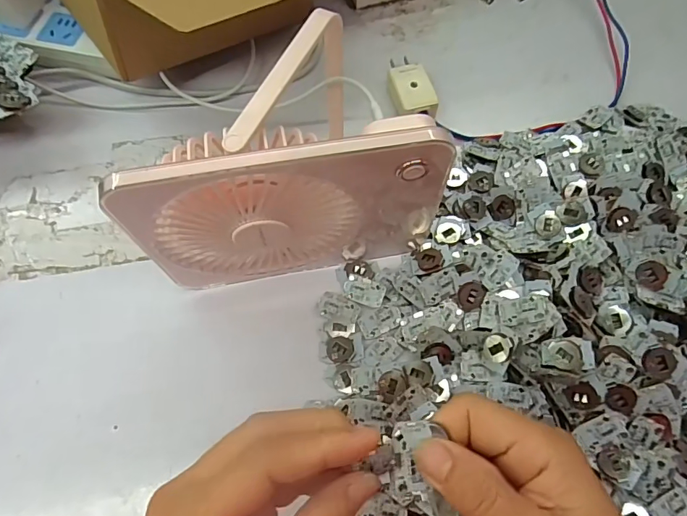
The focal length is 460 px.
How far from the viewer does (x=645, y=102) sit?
0.396 metres

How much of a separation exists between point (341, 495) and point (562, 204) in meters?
0.251

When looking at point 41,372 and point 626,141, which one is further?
point 626,141

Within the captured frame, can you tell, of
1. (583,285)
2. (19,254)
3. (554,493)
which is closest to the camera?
(554,493)

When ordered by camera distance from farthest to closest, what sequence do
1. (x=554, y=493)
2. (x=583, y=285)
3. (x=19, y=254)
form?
(x=19, y=254) → (x=583, y=285) → (x=554, y=493)

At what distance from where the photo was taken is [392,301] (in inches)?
12.66

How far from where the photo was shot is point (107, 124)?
0.386 m

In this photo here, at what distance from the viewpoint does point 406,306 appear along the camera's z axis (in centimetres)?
31.9

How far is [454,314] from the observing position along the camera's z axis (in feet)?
1.017

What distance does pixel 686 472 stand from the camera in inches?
10.57

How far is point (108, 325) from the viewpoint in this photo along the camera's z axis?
0.324 m

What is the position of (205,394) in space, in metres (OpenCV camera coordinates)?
(-0.091, 0.090, 0.307)

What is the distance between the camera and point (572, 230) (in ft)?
1.068

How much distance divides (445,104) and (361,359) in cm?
23.5

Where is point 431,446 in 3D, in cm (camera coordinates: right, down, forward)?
(3.8, 8.1, 19.5)

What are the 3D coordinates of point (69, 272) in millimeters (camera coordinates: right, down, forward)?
(-197, 10, 339)

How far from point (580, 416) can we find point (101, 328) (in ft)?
1.062

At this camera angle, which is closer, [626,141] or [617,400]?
[617,400]

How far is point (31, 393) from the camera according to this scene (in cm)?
30.5

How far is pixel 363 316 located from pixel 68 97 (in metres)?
0.312

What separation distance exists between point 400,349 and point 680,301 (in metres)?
0.187

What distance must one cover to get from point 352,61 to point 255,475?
1.164ft

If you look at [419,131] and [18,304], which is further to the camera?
[18,304]
